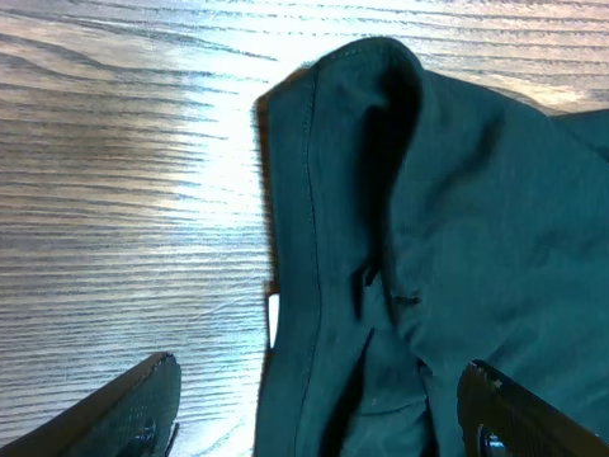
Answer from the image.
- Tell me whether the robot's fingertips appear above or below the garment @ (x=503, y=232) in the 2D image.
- The robot's fingertips appear below the garment @ (x=503, y=232) in the 2D image.
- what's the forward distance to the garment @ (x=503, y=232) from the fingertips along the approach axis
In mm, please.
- 108 millimetres.
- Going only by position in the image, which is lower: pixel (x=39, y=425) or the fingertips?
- In the image, pixel (x=39, y=425) appears lower than the fingertips.
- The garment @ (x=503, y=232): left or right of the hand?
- I'm going with right.
